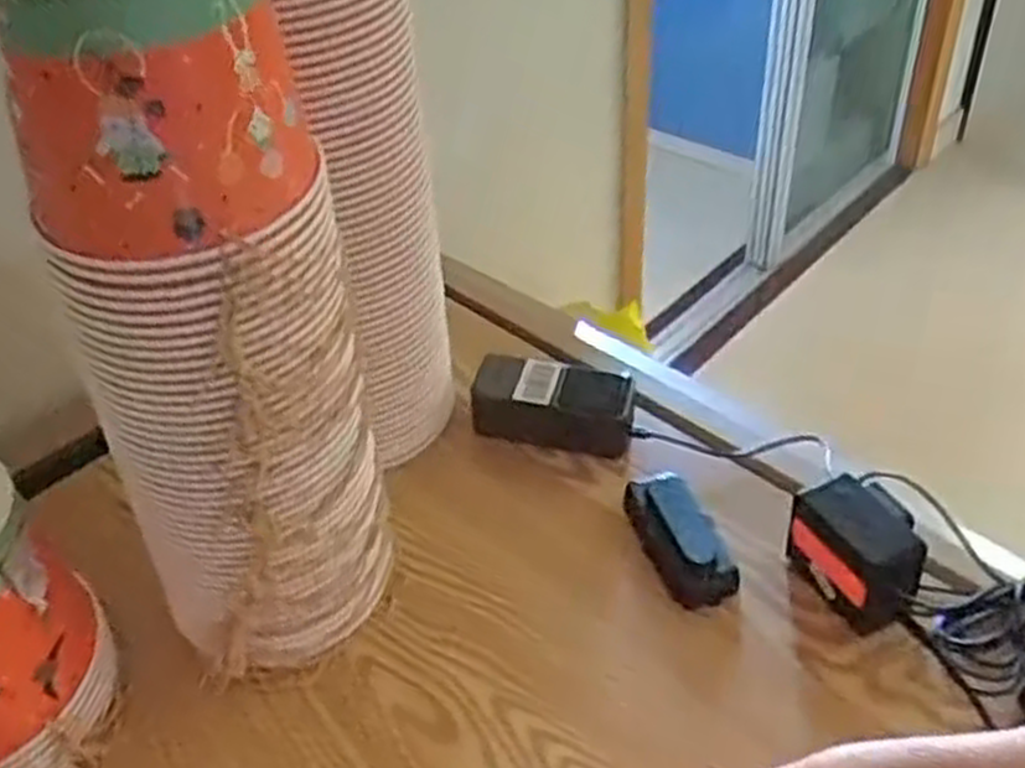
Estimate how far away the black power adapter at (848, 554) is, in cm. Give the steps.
Endpoints: (797, 492), (909, 607)
Physical size ≈ 10.8 cm
Apparent size = √((909 - 797)² + (607 - 492)²) = 161 px
Focal length ≈ 990 px
Distance = focal length · physical size / apparent size = 990 · 10.8 / 161 = 66.4 cm
